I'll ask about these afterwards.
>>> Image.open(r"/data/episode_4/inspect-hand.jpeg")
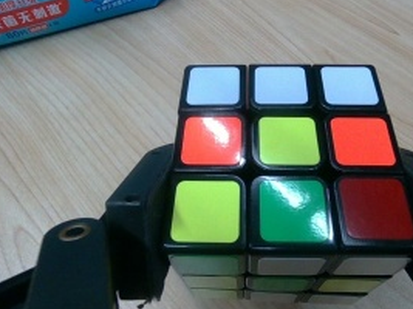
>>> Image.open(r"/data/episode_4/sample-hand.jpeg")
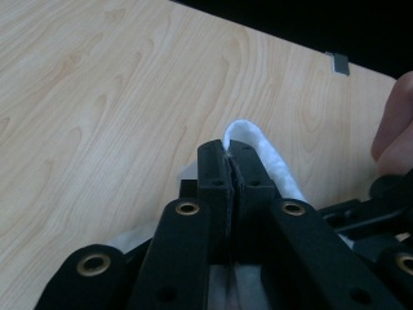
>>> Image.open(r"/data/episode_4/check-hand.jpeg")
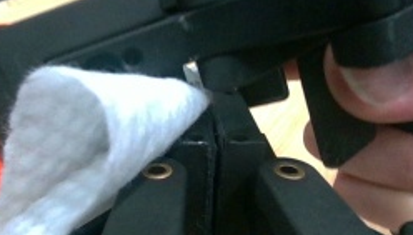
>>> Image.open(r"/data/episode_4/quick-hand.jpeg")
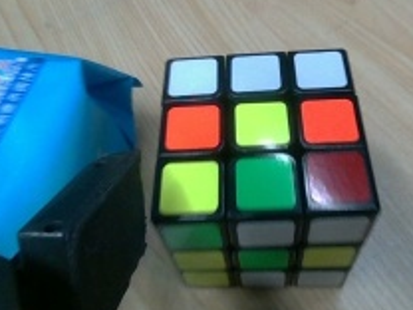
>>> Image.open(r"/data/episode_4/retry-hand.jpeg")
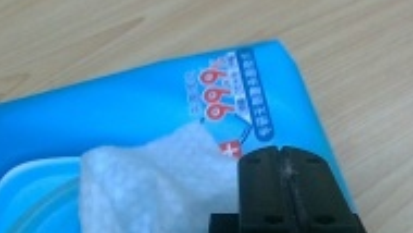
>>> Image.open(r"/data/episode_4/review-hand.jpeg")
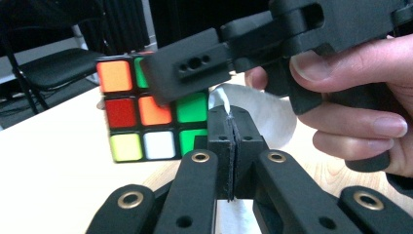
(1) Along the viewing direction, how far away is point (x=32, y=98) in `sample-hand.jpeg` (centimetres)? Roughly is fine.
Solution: 27 centimeters
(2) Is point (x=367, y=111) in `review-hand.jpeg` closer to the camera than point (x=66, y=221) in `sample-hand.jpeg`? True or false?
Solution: True
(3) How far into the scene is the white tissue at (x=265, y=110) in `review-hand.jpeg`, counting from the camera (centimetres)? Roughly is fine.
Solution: 13 centimeters
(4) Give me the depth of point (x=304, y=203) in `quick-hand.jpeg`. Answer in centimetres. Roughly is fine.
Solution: 10 centimeters
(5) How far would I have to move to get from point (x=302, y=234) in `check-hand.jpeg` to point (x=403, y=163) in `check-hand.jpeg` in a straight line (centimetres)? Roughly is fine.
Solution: 4 centimeters
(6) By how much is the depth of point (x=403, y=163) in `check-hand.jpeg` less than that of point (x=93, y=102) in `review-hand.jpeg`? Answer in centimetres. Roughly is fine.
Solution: 33 centimeters
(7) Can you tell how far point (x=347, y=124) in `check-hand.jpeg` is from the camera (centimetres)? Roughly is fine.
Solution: 7 centimeters
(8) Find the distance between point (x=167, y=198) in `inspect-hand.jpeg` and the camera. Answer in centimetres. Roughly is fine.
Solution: 8 centimeters
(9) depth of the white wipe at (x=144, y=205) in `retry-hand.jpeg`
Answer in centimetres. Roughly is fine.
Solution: 11 centimeters
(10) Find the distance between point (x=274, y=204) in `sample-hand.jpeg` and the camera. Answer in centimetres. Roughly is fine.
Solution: 8 centimeters
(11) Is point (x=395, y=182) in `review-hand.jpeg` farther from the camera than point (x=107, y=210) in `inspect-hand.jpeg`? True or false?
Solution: True
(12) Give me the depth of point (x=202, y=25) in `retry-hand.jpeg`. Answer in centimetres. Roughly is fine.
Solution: 27 centimeters
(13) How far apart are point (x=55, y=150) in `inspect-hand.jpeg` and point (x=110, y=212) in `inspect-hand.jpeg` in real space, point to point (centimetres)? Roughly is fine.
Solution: 16 centimeters
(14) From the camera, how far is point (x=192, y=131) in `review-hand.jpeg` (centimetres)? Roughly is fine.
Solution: 9 centimeters
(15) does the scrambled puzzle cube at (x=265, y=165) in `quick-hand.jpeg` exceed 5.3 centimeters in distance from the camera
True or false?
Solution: True
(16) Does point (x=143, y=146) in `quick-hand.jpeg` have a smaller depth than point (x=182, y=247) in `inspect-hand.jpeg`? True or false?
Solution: False
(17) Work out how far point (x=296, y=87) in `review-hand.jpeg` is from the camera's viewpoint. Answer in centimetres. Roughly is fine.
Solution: 8 centimeters
